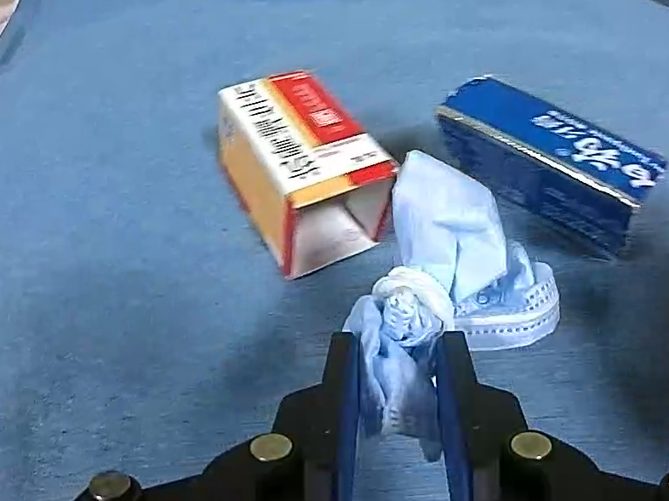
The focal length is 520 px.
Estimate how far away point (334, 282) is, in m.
0.216
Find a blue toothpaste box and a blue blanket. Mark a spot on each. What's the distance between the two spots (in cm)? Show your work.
Blue toothpaste box: at (535, 154), depth ≈ 19.1 cm
Blue blanket: at (58, 299), depth ≈ 19.1 cm
Difference across the image ≈ 20.7 cm
Depth difference = 19.1 - 19.1 = 0.0 cm
Distance = sqrt(difference across the image^2 + depth difference^2) = sqrt(20.7^2 + 0.0^2) = 20.7 cm
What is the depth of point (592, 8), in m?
0.425
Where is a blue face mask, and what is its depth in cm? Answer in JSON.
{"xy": [460, 276], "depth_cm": 13.1}
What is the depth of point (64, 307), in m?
0.188
